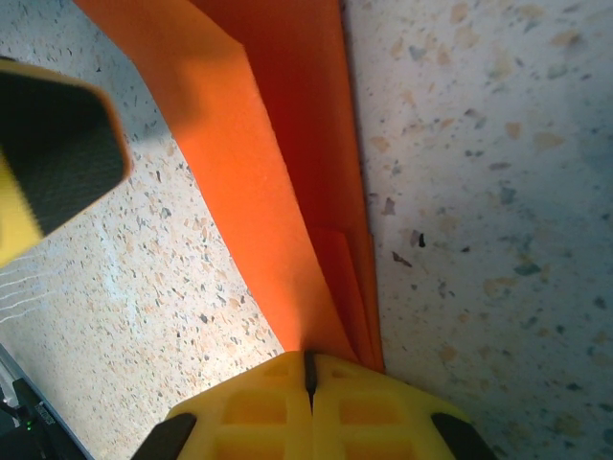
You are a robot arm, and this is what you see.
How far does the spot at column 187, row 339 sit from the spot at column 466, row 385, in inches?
4.0 inches
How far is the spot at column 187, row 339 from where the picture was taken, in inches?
5.4 inches
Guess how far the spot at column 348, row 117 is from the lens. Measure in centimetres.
6.8 centimetres
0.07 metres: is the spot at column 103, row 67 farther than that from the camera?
yes
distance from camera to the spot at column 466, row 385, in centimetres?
6.8 centimetres
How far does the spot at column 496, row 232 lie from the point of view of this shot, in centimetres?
5.8 centimetres
